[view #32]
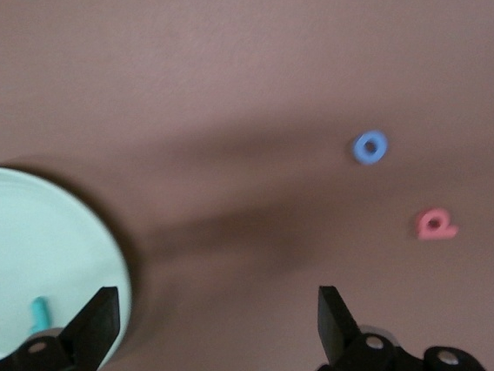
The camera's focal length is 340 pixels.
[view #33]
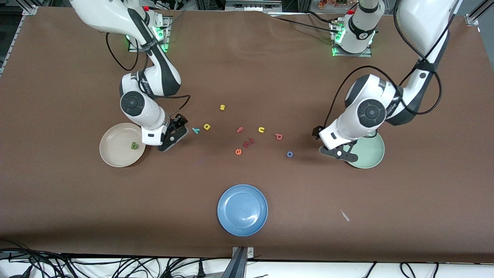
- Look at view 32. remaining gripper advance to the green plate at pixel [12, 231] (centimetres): 10
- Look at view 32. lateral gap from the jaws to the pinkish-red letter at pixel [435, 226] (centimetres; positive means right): 17
